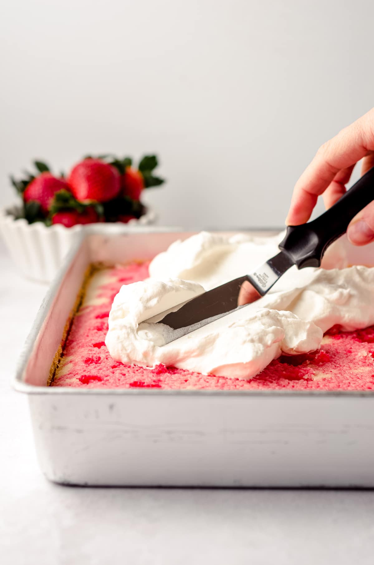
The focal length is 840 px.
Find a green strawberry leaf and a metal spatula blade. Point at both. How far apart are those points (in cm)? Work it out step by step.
Green strawberry leaf: pixel (65, 203), depth ≈ 68.4 cm
Metal spatula blade: pixel (226, 298), depth ≈ 52.5 cm
Difference across the image ≈ 14.5 cm
Depth difference = 68.4 − 52.5 = 15.9 cm
Distance = √(difference across the image² + depth difference²) = √(14.5² + 15.9²) = 21.5 cm
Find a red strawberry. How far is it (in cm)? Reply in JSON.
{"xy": [94, 181], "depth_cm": 68.7}
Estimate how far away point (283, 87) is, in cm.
82.0
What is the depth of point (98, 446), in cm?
45.7
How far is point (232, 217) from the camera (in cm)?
88.6
